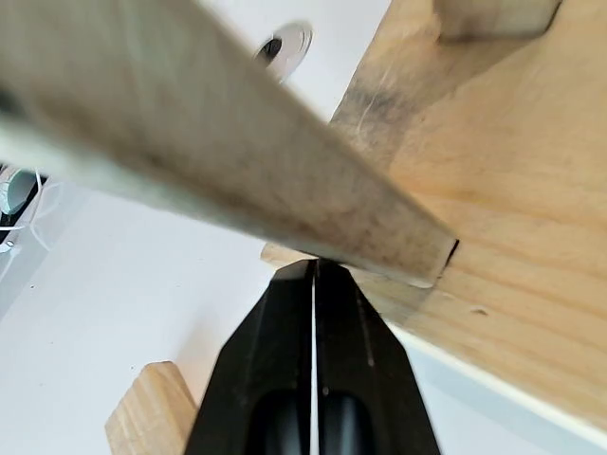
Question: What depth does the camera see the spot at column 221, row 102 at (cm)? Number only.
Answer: 3.5

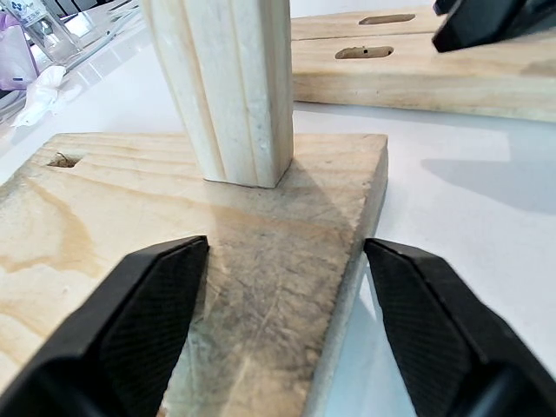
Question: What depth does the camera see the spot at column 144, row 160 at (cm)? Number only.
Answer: 14.4

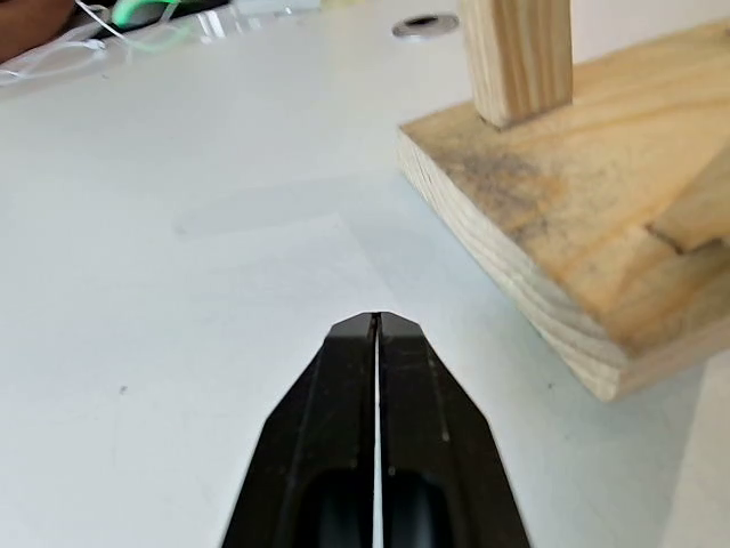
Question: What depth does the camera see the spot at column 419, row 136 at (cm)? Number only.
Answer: 15.9

